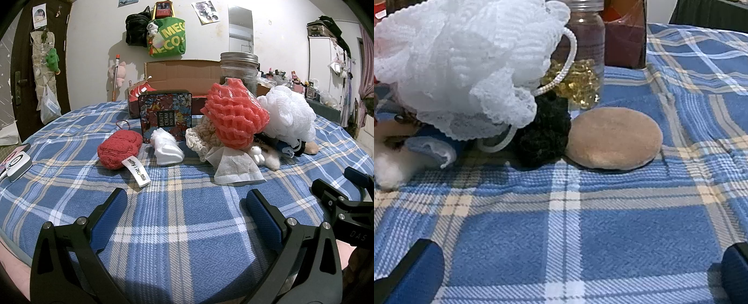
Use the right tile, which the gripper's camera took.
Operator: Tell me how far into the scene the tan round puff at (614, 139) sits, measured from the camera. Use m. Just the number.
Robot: 0.168
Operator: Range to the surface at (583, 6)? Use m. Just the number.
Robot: 0.188
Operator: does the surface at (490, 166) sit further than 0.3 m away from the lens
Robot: no
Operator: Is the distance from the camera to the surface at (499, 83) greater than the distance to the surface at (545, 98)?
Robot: no
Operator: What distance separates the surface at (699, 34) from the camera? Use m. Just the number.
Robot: 0.458
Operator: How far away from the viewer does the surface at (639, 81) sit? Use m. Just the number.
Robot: 0.267
